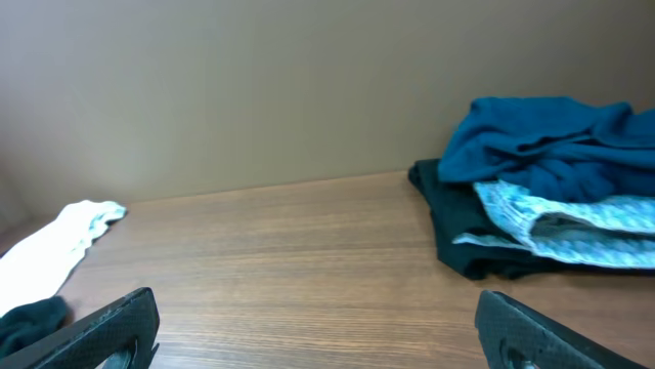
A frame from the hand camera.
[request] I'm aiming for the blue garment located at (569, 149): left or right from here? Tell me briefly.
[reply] right
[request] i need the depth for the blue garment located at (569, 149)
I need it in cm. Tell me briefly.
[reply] Roughly 31.6 centimeters from the viewpoint.
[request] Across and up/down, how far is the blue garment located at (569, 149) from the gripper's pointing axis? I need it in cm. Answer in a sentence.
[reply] It's 23.5 centimeters right and 3.0 centimeters down.
